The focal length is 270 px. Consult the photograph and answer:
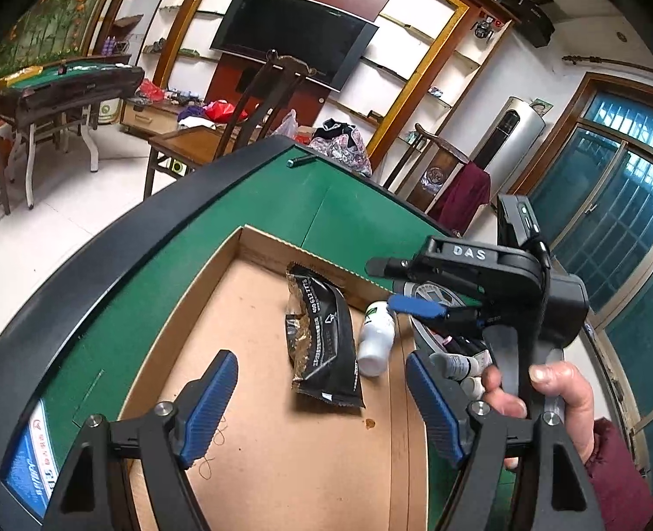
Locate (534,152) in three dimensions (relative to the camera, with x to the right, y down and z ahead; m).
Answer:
(1.651, -0.929, 1.497)

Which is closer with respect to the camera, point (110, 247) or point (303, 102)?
point (110, 247)

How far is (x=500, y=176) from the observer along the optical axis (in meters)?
1.621

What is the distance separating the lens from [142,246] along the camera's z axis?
0.684 ft

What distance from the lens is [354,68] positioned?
1724 mm

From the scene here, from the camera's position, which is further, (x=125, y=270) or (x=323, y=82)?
(x=323, y=82)

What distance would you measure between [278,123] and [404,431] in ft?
7.471

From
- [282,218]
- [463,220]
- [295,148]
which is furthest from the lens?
[463,220]

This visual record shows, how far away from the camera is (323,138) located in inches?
72.26

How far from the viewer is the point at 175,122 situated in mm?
1676

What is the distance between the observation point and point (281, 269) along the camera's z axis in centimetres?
26.8

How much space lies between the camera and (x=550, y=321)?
0.125 metres

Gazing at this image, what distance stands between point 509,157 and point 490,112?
459 mm

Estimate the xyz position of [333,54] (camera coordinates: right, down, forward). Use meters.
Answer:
(0.060, -1.624, 1.575)

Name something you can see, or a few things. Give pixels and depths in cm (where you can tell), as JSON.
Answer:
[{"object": "wall television", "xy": [293, 32]}, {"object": "shallow cardboard tray", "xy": [219, 302], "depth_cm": 21.4}, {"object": "white plastic bottle", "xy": [378, 337], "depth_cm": 23.0}, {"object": "black snack pouch", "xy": [323, 337], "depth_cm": 19.8}, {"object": "white tiled floor", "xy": [62, 215]}, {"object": "dark red sleeve", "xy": [619, 489]}]

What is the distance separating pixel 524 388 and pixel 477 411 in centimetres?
10.0

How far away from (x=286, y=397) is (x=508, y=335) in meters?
0.166

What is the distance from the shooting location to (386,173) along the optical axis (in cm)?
217.4
